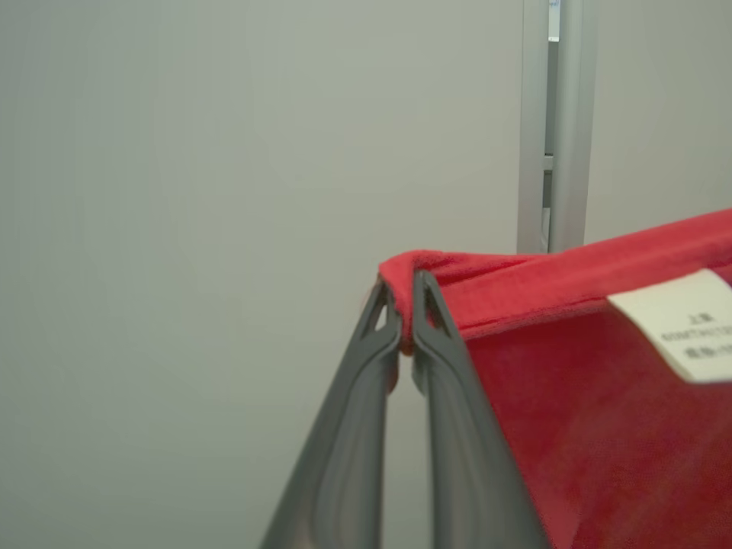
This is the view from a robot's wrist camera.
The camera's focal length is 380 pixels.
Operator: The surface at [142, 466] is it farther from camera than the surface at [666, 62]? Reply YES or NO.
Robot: YES
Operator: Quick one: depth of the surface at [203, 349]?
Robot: ~41.4 centimeters
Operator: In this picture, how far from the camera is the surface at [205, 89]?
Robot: ~35.7 centimeters
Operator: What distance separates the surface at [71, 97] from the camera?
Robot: ~36.0 centimeters
